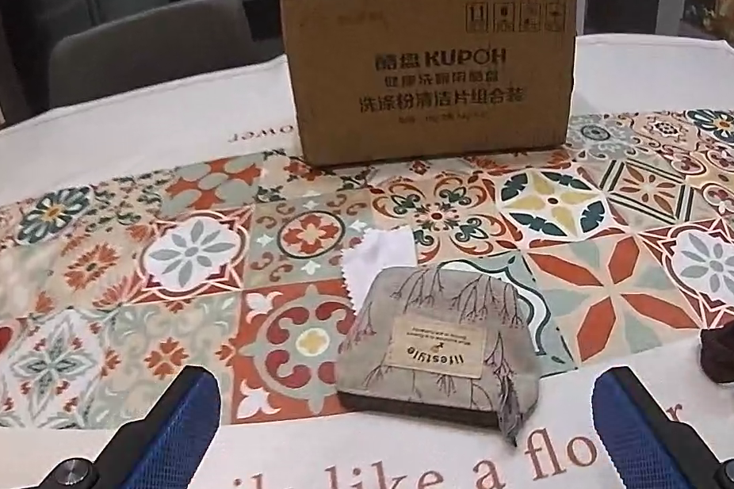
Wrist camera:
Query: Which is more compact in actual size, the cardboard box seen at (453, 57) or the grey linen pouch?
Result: grey linen pouch
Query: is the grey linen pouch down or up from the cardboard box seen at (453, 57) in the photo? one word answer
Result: down
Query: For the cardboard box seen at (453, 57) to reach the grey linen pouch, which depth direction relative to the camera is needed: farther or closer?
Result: closer
